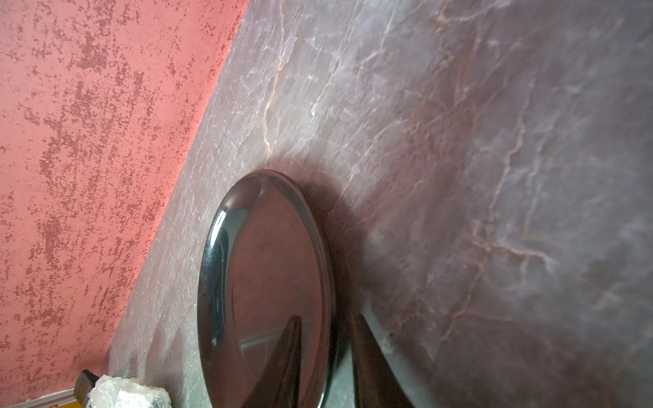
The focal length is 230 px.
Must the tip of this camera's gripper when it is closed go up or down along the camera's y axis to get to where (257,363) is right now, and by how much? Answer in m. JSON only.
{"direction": "down", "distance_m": 0.046}

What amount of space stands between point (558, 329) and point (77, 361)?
38.27 inches

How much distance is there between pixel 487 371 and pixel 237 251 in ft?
0.527

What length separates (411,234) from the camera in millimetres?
96

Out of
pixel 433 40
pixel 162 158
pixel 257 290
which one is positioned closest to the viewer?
pixel 433 40

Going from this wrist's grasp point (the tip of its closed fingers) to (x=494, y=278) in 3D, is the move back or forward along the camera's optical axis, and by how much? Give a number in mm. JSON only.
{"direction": "back", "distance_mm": 19}

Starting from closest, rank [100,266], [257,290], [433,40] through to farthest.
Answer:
1. [433,40]
2. [257,290]
3. [100,266]

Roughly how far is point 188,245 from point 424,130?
0.286 meters

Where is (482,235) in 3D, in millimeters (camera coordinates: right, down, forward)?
(56, 12, 80)

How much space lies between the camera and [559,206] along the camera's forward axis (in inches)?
2.68

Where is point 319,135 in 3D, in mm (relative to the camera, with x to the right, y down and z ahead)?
(-2, -38, 145)

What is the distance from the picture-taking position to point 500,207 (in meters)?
0.078

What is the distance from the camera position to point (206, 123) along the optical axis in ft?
0.966

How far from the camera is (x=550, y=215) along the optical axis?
0.069m

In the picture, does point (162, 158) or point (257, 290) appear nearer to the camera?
point (257, 290)

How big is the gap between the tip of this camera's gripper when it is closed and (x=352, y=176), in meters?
0.070

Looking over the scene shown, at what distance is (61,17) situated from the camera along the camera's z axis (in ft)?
0.731

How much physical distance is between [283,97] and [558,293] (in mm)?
181

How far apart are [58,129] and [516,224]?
0.441m

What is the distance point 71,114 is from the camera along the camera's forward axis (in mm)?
272

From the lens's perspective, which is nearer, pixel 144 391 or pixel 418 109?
pixel 418 109

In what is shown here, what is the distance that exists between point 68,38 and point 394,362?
388 mm

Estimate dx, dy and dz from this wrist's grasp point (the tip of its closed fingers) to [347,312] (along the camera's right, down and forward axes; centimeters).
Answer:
(1.2, 0.1, 1.7)

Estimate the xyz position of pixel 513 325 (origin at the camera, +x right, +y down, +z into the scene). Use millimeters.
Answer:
(60, 37, 71)

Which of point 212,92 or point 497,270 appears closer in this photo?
point 497,270

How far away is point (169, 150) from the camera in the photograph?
1.164 feet

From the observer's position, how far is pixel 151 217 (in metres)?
0.422
